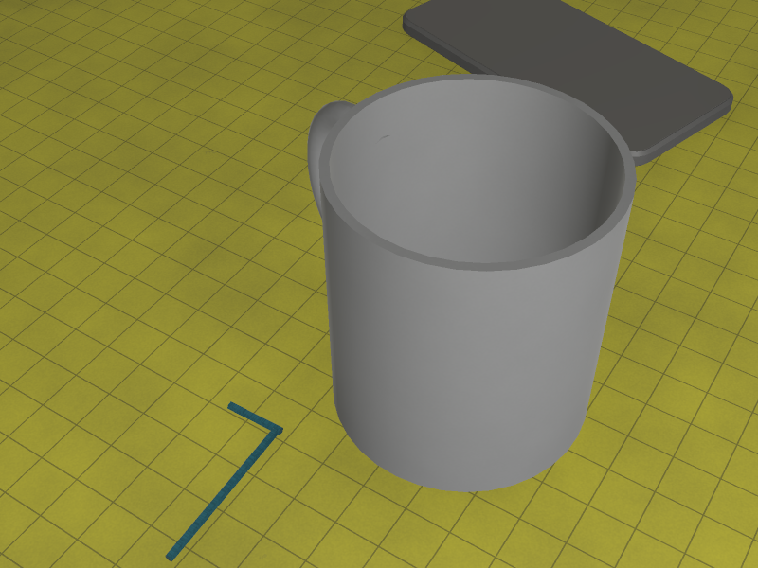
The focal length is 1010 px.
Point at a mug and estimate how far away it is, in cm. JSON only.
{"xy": [460, 331], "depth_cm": 27.1}
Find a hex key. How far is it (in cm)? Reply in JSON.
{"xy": [232, 480], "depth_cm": 32.5}
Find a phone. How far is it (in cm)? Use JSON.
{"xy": [576, 65], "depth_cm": 48.3}
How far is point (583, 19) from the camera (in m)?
0.51
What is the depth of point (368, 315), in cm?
28.4
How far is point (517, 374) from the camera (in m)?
0.28
